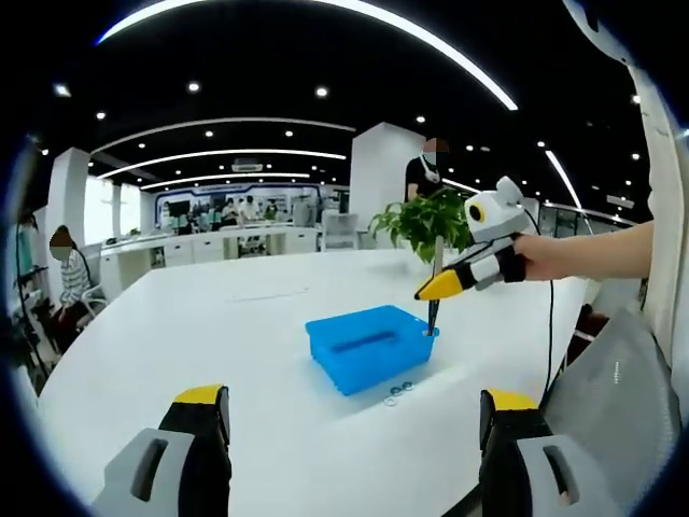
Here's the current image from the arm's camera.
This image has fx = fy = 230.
**What's the range from the camera to the washers at x=398, y=389?**
26.8 cm.

**Is the point at x=182, y=408 nearer the camera than the point at x=408, y=360 is? (yes/no)**
Yes.

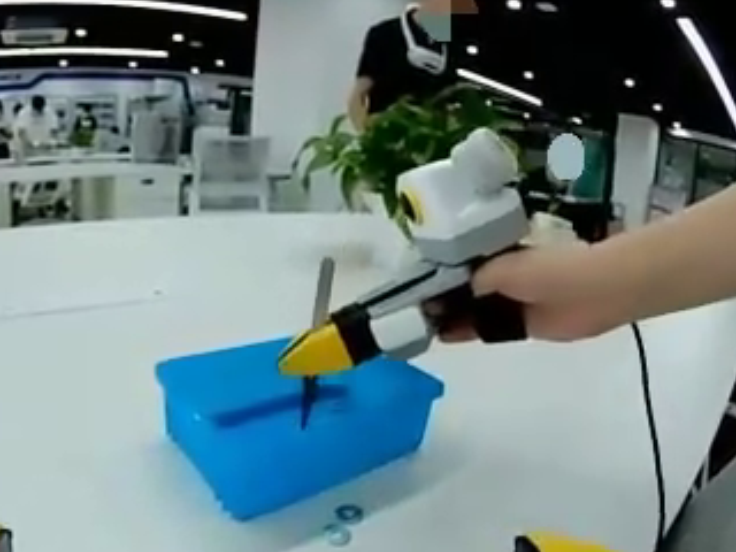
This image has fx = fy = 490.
**What's the range from the camera to the loose washer at x=339, y=514?**
26.3 cm.

**Is the point at x=274, y=366 nearer the camera than the point at x=17, y=47 is? (yes/no)**
Yes.

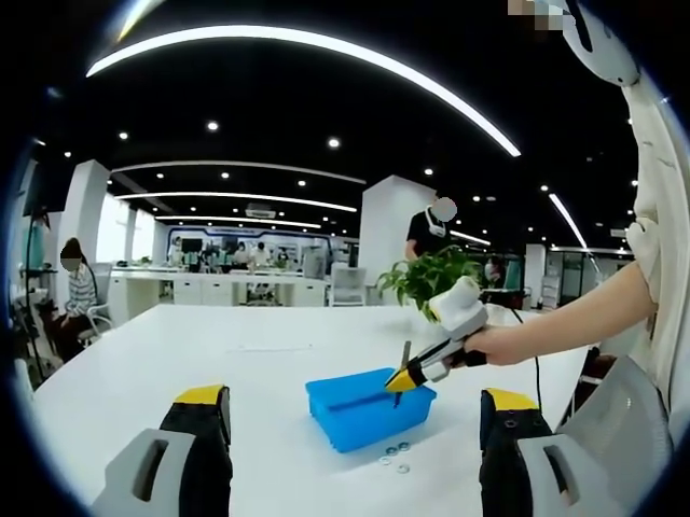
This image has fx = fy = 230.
**What's the range from the camera to the point at x=315, y=266?**
361.6 cm.

**Is the container at x=356, y=414 nearer the camera than the point at x=386, y=246 is? (yes/no)**
Yes.

